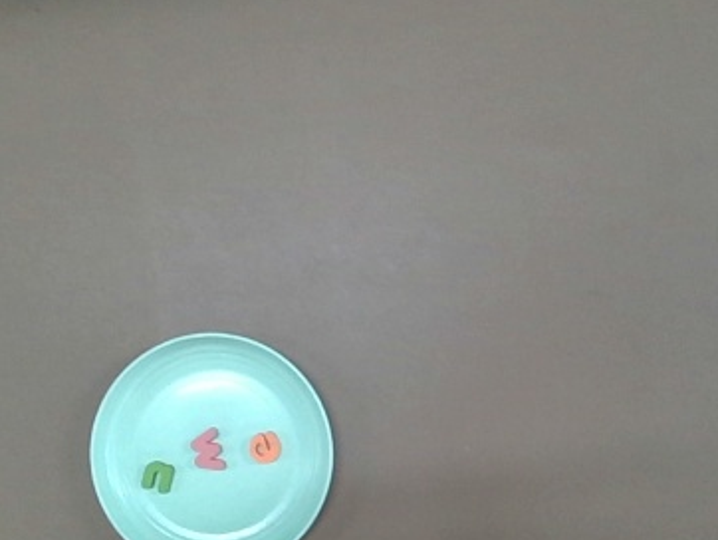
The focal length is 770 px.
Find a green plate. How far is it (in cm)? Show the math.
Location: (209, 447)
Edge pixels: (92, 454), (332, 454)
Span in pixels = 332 - 92 = 240 px
Actual span: about 19.7 cm
Distance = focal length * actual span / span in pixels = 770 * 19.7 / 240 = 63.2 cm
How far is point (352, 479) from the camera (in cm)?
64.8
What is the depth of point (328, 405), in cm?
64.9
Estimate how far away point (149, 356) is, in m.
0.629
